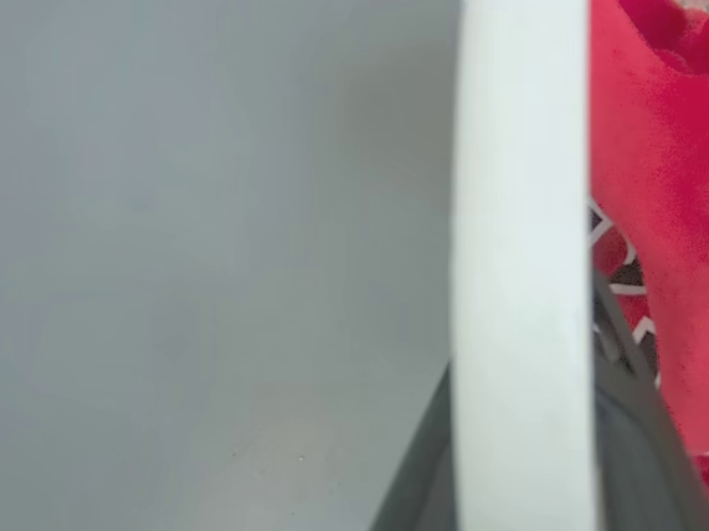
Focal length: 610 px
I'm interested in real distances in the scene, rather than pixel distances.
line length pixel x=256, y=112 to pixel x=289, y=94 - 1.4 cm.
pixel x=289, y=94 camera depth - 24.3 cm.
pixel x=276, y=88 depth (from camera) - 24.4 cm.
